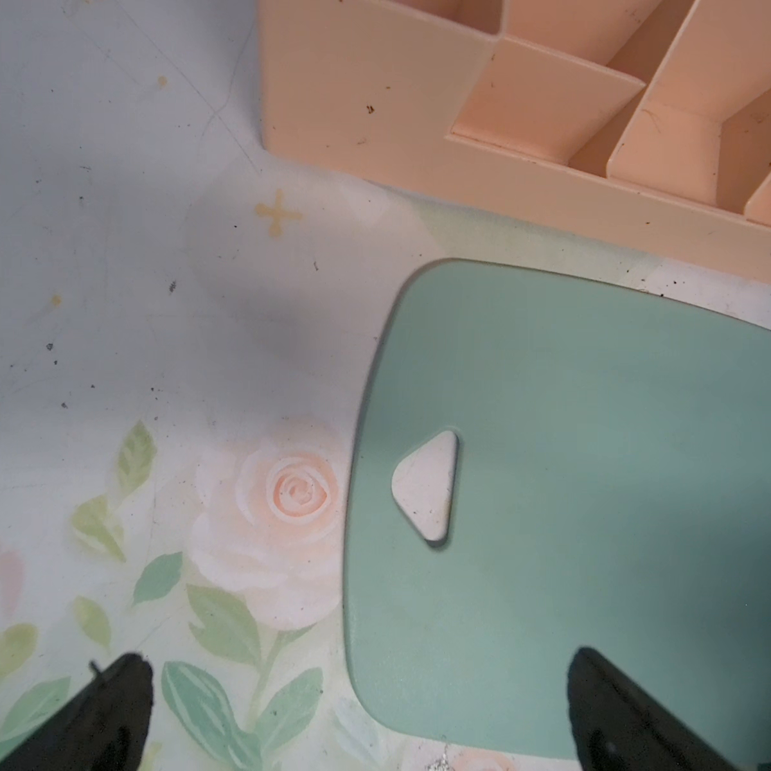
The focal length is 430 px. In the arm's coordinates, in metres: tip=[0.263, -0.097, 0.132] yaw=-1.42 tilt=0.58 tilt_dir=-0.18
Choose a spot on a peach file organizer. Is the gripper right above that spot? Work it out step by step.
Peach file organizer: at (725, 135)
Going straight down, the gripper lands at: (312, 521)
Gap right in the picture ~ 0.220 m
Gap up in the picture ~ 0.193 m
Picture right, in the arm's axes = (cos(yaw), sin(yaw)) = (cos(-1.42), sin(-1.42)) = (0.150, -0.989)
Picture up, in the arm's axes = (-sin(yaw), cos(yaw)) = (0.989, 0.150)
Move = gap right * picture right + gap up * picture up = 0.220 * (0.150, -0.989) + 0.193 * (0.989, 0.150) = (0.224, -0.189) m
New position = tip + move = (0.263, -0.097) + (0.224, -0.189) = (0.487, -0.286) m
Distance to move = sqrt(0.224**2 + (-0.189)**2) = 0.293 m
Lined up (within 0.02 m)? 0.293 >= 0.02, so no
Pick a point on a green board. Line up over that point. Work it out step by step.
Green board: at (635, 413)
Going straight down, the gripper lands at: (312, 521)
Gap right in the picture ~ 0.187 m
Gap up in the picture ~ 0.053 m
Picture right, in the arm's axes = (cos(yaw), sin(yaw)) = (cos(-1.42), sin(-1.42)) = (0.150, -0.989)
Picture up, in the arm's axes = (-sin(yaw), cos(yaw)) = (0.989, 0.150)
Move = gap right * picture right + gap up * picture up = 0.187 * (0.150, -0.989) + 0.053 * (0.989, 0.150) = (0.080, -0.177) m
New position = tip + move = (0.263, -0.097) + (0.080, -0.177) = (0.343, -0.274) m
Distance to move = sqrt(0.080**2 + (-0.177)**2) = 0.194 m
Lined up to begin with (within 0.02 m)? 0.194 >= 0.02, so no
